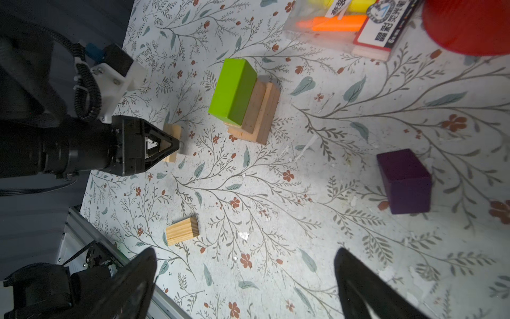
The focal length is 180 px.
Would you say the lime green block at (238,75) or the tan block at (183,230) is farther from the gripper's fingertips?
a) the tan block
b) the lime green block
a
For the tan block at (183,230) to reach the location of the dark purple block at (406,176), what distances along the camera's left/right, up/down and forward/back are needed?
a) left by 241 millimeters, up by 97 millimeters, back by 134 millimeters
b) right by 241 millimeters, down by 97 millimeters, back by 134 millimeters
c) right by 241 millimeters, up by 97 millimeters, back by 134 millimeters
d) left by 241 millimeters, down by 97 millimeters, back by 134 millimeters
c
